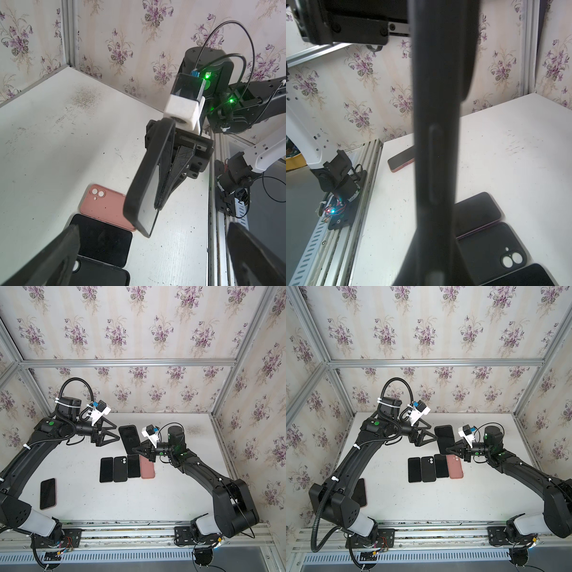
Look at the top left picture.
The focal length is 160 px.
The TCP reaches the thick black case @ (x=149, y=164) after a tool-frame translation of zero centimetres left, three centimetres up and two centimetres forward.
